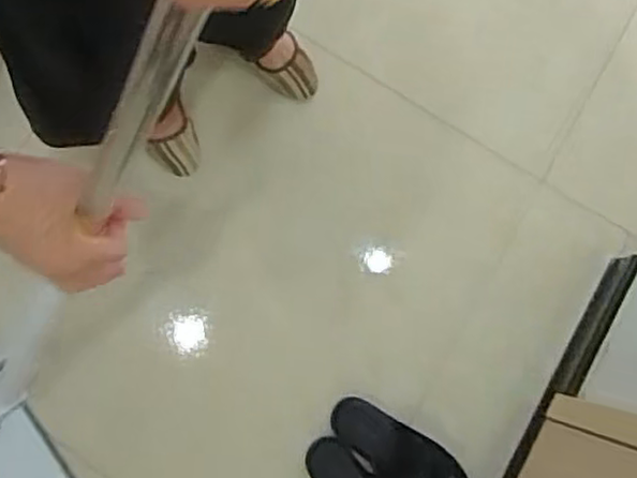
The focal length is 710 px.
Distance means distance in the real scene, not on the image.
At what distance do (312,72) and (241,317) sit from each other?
43.7 cm

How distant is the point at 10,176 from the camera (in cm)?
42.5

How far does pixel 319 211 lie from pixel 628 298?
503 mm

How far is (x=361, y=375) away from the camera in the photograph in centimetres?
122.4

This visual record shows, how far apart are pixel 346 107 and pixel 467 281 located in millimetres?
366

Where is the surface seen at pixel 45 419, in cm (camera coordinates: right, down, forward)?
(-41.4, 27.0, 108.6)

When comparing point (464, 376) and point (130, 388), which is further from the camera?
point (464, 376)

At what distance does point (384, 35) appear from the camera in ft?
4.205

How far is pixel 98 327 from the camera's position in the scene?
1.117 m

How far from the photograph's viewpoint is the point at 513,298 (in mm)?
1272

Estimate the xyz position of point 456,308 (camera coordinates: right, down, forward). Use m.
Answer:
(0.233, 0.113, 1.272)

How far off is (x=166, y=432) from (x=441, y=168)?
25.38 inches

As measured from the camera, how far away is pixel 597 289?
1251 mm

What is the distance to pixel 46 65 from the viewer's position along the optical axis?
791mm

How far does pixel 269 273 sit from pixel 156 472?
1.143 feet

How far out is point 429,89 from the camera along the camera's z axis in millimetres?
1302

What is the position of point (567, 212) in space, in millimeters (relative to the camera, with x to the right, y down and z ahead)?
(426, -51, 1270)

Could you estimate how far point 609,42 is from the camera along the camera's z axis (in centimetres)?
132.3

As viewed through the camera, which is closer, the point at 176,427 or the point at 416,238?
the point at 176,427

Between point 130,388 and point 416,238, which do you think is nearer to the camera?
point 130,388

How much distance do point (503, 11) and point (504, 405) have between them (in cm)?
71.5
